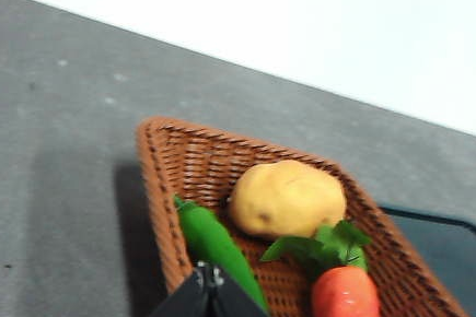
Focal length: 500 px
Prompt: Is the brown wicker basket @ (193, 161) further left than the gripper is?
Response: Yes.

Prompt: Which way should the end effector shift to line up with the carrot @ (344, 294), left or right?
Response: Right.

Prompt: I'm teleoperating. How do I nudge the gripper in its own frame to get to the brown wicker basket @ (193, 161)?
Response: 1.4cm left, then 5.1cm down, then 26.8cm forward.

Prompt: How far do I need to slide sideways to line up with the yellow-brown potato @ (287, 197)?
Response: 5.4cm right.

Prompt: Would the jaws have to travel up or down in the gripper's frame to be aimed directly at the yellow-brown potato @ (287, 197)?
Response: Down.

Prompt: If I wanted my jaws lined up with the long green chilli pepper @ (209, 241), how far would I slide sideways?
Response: 0.1cm left.

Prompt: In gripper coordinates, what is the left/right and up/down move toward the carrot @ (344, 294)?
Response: 8.1cm right, then 10.1cm down.

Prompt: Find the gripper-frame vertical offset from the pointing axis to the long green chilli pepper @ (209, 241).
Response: 7.1cm down.

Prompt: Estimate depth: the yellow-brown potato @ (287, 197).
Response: 35.1cm.

